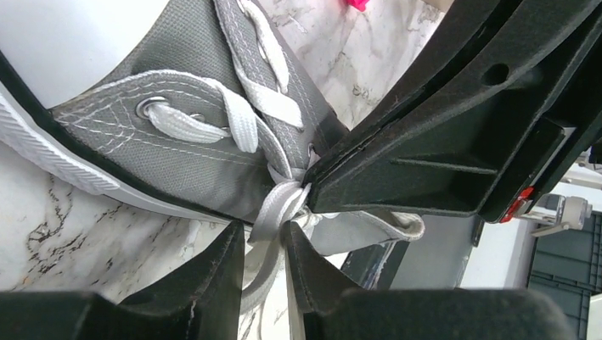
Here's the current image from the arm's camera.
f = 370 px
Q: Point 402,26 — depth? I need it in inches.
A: 13.8 inches
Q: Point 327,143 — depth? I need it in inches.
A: 6.5 inches
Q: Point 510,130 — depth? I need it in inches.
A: 6.0 inches
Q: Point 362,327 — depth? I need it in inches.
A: 1.4 inches
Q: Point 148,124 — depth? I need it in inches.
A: 4.1 inches
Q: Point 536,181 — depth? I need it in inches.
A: 6.3 inches
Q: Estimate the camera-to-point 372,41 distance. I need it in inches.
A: 11.9 inches
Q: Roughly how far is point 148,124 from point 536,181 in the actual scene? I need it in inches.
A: 6.1 inches
